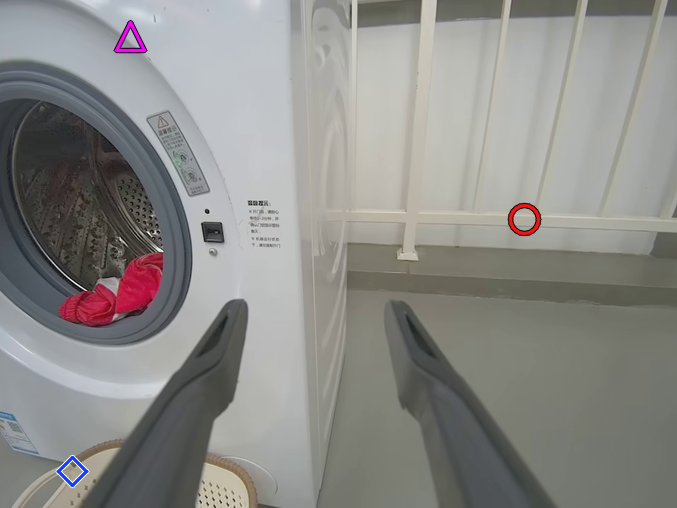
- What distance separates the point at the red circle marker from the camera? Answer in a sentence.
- The point at the red circle marker sits about 119.0 cm away.
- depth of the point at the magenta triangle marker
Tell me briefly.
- About 27.4 cm from the camera.
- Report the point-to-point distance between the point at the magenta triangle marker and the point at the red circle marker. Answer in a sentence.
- That's roughly 119.6 cm.
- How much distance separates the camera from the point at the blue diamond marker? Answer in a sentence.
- The point at the blue diamond marker sits about 41.8 cm away.
